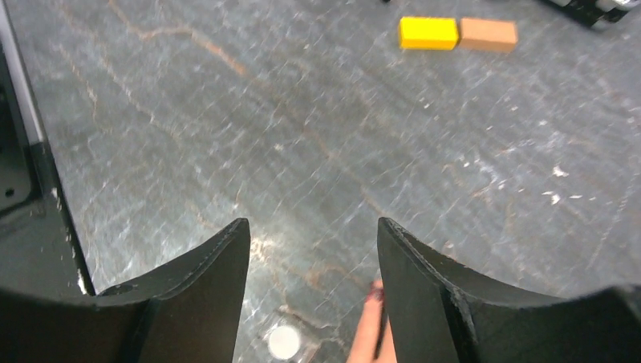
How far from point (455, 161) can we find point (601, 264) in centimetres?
12.7

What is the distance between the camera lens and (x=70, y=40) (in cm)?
31.4

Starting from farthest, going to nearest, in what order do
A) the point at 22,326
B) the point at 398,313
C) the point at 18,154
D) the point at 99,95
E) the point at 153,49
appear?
the point at 153,49 → the point at 99,95 → the point at 18,154 → the point at 398,313 → the point at 22,326

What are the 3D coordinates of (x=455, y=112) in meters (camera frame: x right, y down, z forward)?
(0.116, -0.060, 0.299)

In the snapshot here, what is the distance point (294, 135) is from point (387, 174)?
0.267ft

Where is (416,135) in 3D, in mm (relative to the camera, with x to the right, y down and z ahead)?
(80, -38, 288)

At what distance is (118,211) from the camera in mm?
255

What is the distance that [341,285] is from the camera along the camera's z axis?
24.0 centimetres

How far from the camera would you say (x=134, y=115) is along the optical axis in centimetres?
28.6

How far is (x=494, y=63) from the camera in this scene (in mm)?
321

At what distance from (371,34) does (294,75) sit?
3.42 inches

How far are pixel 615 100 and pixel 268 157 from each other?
0.311 m

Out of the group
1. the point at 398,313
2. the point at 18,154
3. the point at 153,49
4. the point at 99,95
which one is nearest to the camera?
the point at 398,313

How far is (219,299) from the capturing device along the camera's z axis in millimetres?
99

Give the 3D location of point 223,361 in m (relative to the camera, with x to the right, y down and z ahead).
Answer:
(-0.030, 0.055, 0.104)

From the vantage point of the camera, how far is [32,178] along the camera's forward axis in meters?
0.256

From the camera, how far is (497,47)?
12.66 inches

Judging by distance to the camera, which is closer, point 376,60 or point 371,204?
point 371,204

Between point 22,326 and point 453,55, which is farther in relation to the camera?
point 453,55

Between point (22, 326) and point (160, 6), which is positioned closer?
point (22, 326)

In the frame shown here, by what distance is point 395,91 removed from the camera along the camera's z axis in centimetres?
30.4

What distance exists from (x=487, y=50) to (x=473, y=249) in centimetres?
19.2

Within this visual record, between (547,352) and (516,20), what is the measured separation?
384 millimetres
